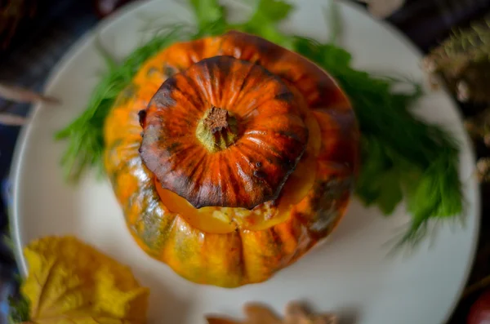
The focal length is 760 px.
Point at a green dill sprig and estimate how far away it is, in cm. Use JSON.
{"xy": [394, 145], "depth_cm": 51.8}
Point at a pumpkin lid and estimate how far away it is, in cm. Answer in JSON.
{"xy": [223, 133], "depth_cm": 37.6}
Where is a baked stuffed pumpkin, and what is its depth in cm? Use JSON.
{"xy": [232, 158], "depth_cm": 38.5}
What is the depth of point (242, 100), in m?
0.396
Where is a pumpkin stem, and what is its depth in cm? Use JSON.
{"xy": [217, 129], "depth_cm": 37.2}
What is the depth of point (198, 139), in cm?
38.7
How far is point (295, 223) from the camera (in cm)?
41.8
